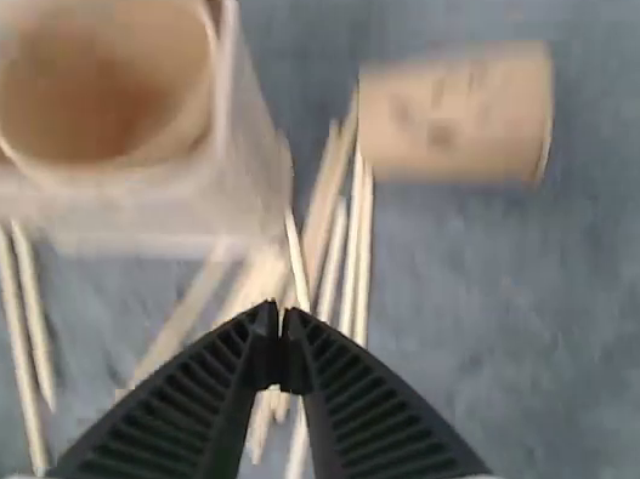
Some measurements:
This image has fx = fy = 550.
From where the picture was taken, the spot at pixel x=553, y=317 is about 300 mm away.
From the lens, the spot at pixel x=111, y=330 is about 319 mm away.
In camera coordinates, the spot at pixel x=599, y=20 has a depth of 327 mm.
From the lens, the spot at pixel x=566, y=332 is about 298 mm away.
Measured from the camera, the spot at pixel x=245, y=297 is 314 mm away.
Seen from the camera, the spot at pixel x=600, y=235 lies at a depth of 305 mm.
